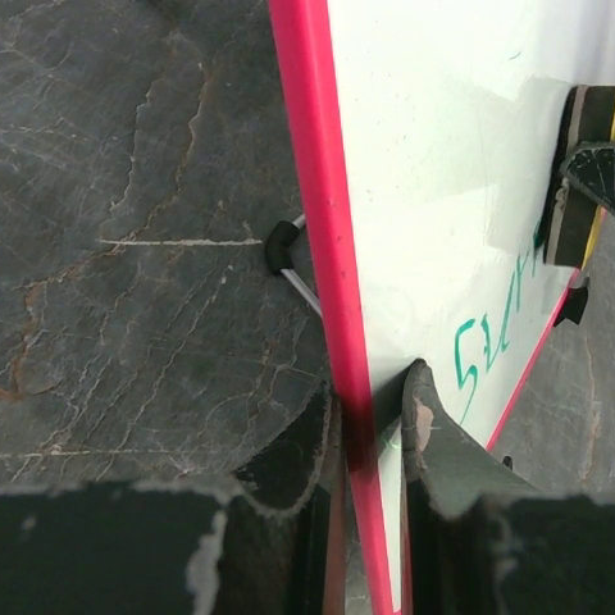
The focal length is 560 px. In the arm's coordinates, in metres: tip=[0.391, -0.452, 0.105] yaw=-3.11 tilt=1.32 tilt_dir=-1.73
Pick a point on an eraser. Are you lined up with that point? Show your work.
Eraser: at (600, 115)
Going straight down, the gripper lands at: (233, 427)
Error right in the image ≈ 0.080 m
Error up in the image ≈ 0.106 m
Image right, in the arm's axes = (cos(yaw), sin(yaw)) = (cos(-3.11), sin(-3.11)) = (-1.000, -0.032)
Image up, in the arm's axes = (-sin(yaw), cos(yaw)) = (0.032, -1.000)
Move = error right × image right + error up × image up = 0.080 × (-1.000, -0.032) + 0.106 × (0.032, -1.000) = (-0.077, -0.109) m
Goal = tip + move = (0.391, -0.452) + (-0.077, -0.109) = (0.314, -0.561) m
Distance to move = √((-0.077)² + (-0.109)²) = 0.133 m
Lined up (within 0.02 m)? 0.133 ≥ 0.02, so no
